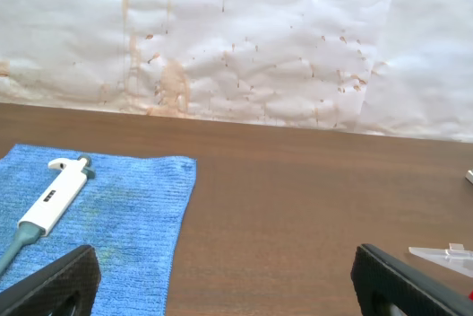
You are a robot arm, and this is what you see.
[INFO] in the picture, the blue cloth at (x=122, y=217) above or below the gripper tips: above
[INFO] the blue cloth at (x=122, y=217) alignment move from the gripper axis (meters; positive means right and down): [-0.123, 0.139]
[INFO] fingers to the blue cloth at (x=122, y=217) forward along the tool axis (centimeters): 18.9
